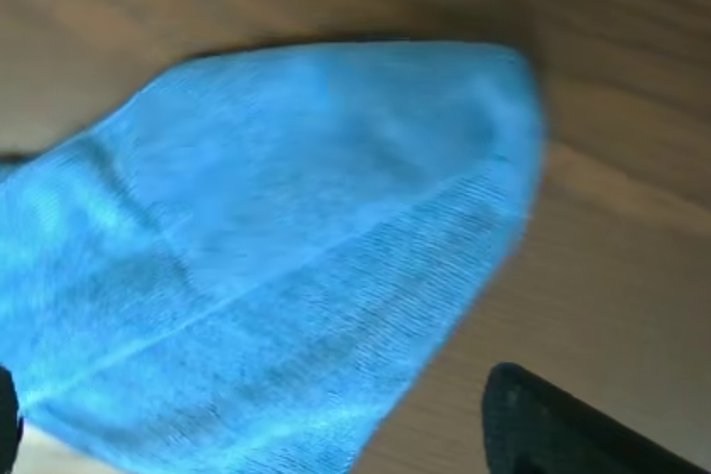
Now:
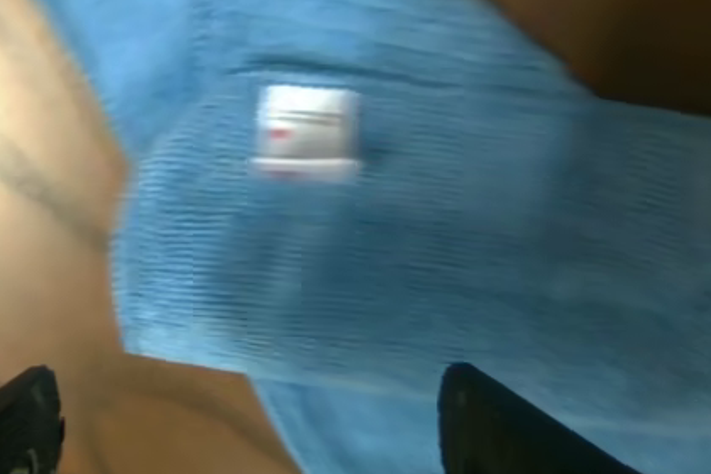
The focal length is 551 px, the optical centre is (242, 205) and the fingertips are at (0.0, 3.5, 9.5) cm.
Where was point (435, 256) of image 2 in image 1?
[13, 299]
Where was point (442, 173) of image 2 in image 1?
out of view
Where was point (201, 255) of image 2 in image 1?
out of view
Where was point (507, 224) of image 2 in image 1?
[27, 261]
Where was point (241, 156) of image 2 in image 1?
out of view
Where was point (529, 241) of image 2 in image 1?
[38, 267]
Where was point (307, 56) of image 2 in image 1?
out of view
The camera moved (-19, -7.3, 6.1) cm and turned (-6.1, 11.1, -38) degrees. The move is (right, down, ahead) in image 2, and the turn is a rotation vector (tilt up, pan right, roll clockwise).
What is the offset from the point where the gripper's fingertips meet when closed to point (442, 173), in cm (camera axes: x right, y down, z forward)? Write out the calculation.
Same point in image 1: out of view, so can't triangulate
Estimated depth ≈ 13.8 cm
Right of the camera = (x - centre x) × depth / focal length = (442 - 242) × 13.8 / 551 = 5.0 cm
Down from the camera = (y - centre y) × depth / focal length = (173 - 205) × 13.8 / 551 = -0.8 cm
From the fingertips = (right, down, depth) - fingertips = (5.0, -0.8, 13.8) - (0.0, 3.5, 9.5) = (5.0, -4.3, 4.3) cm
Would the fingertips close on that exact spot? no
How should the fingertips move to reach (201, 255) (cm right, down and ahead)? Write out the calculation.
Same point in image 1: out of view, so can't triangulate
Estimated depth ≈ 14.1 cm
Right of the camera = (x - centre x) × depth / focal length = (201 - 242) × 14.1 / 551 = -1.0 cm
Down from the camera = (y - centre y) × depth / focal length = (255 - 205) × 14.1 / 551 = 1.3 cm
From the fingertips = (right, down, depth) - fingertips = (-1.0, 1.3, 14.1) - (0.0, 3.5, 9.5) = (-1.0, -2.2, 4.6) cm
Would the fingertips close on that exact spot? no
